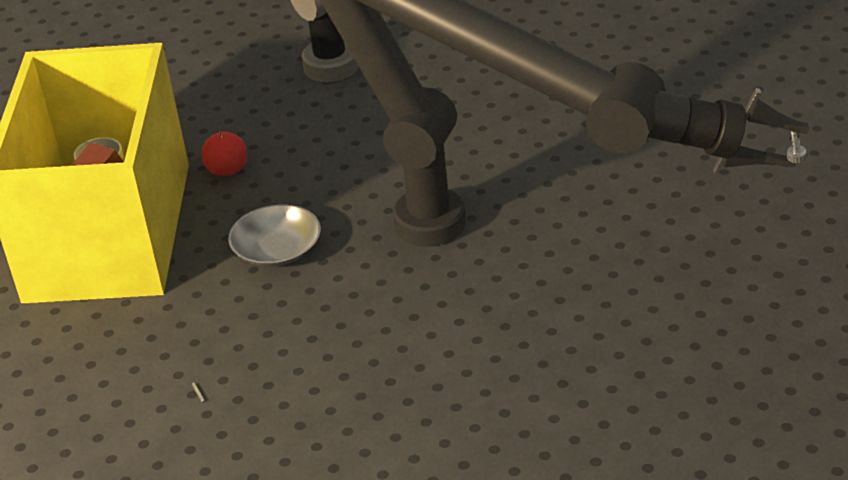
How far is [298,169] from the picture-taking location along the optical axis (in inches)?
96.05

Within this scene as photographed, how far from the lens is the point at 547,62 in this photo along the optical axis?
6.415 feet

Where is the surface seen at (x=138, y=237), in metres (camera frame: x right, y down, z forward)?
(-0.384, -0.003, 2.175)

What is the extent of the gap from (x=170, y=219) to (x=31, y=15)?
734 millimetres

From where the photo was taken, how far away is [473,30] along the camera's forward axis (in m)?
1.985

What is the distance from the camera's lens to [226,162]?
2.402m

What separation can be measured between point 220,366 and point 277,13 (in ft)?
2.873

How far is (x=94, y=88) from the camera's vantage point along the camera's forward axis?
7.772 feet

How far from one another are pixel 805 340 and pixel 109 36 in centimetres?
134.0

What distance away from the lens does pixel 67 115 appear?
2.400 meters

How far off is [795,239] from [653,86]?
408 mm

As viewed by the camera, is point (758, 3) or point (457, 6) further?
point (758, 3)

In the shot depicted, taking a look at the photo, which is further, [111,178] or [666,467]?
[111,178]

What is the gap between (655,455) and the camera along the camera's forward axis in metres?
1.936

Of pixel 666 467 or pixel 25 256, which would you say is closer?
pixel 666 467

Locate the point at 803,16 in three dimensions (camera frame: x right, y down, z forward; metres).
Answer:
(0.621, -0.366, 2.650)

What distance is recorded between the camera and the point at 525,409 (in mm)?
2013

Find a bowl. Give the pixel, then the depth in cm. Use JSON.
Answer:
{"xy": [274, 235], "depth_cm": 231.5}
